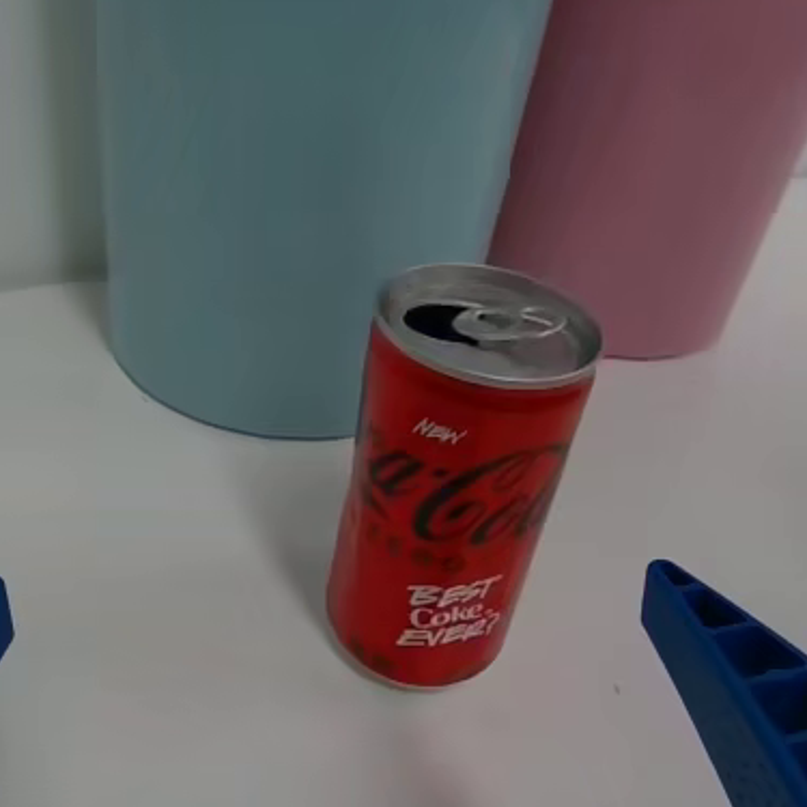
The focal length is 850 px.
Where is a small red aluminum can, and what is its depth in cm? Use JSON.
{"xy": [461, 483], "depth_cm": 18.5}
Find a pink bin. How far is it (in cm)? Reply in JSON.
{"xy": [713, 50], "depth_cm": 31.4}
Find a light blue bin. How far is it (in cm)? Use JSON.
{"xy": [326, 29], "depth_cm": 23.6}
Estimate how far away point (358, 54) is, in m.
0.240
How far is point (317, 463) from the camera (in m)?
0.305
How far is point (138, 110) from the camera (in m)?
0.267
